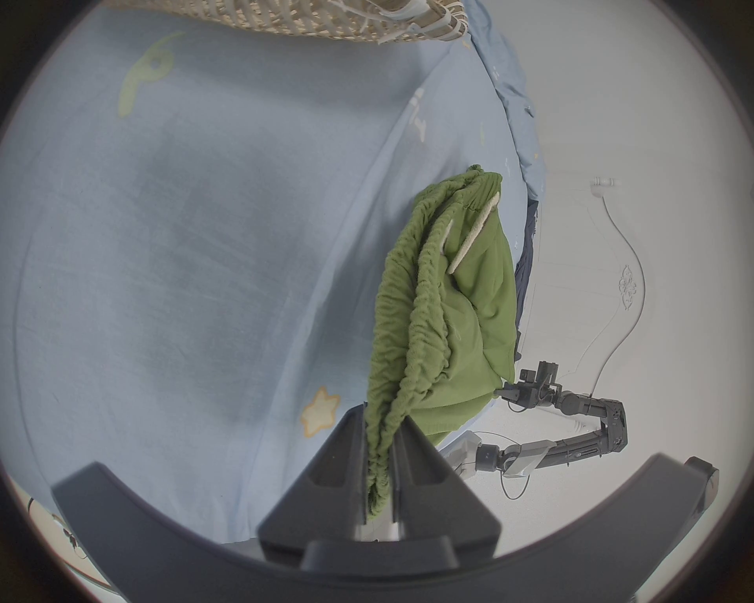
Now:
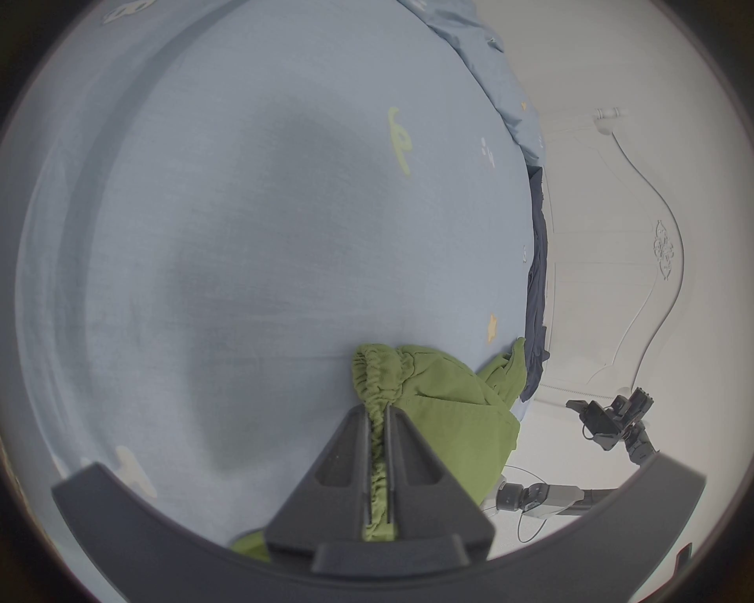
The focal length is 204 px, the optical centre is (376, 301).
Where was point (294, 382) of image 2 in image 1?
[460, 165]
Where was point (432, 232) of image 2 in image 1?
[487, 171]
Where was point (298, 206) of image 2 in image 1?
[466, 130]
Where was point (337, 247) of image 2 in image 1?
[470, 146]
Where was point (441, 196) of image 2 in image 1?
[490, 163]
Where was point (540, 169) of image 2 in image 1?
[537, 202]
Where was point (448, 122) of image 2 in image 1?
[495, 140]
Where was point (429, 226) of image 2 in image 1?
[486, 167]
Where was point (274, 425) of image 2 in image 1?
[454, 169]
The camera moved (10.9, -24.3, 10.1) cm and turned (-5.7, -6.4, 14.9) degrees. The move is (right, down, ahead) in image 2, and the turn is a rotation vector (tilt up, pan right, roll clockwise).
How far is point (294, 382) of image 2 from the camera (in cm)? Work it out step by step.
Same point in image 1: (460, 165)
Lens distortion: too large to triangulate
Depth by eye ≈ 7.9 cm
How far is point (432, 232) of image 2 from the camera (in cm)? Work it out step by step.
Same point in image 1: (487, 171)
Lens distortion: too large to triangulate
Depth by eye ≈ 13.7 cm
